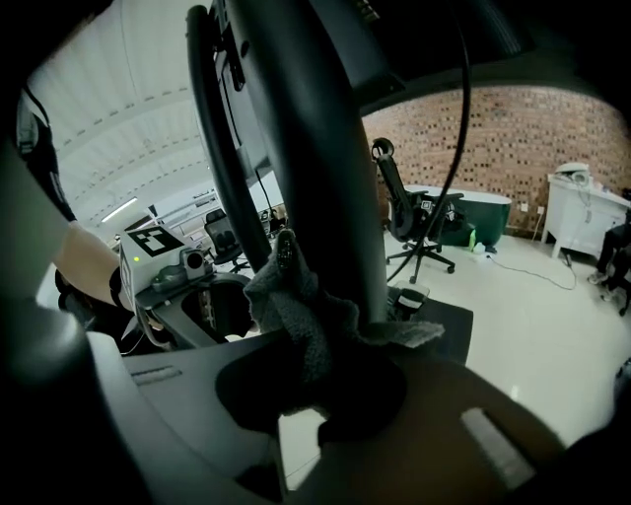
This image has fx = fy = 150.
[INFO] viewer distance to the grey cloth located at x=295, y=317: 0.3 ft.
[INFO] the spot at pixel x=205, y=200-the spot at pixel x=232, y=249 closer to camera: The spot at pixel x=232, y=249.
[INFO] estimated depth of the spot at pixel x=302, y=302: 0.3 ft.
[INFO] the spot at pixel x=411, y=163 to the spot at pixel x=416, y=237 depth separation: 2.3 ft.
[INFO] Distance (the spot at pixel x=453, y=275, the grey cloth located at x=295, y=317): 5.4 ft.
[INFO] larger camera distance the spot at pixel x=427, y=159 or the spot at pixel x=453, y=275: The spot at pixel x=427, y=159.
[INFO] the spot at pixel x=302, y=302 ↔ the spot at pixel x=427, y=159 distance: 8.3 ft.
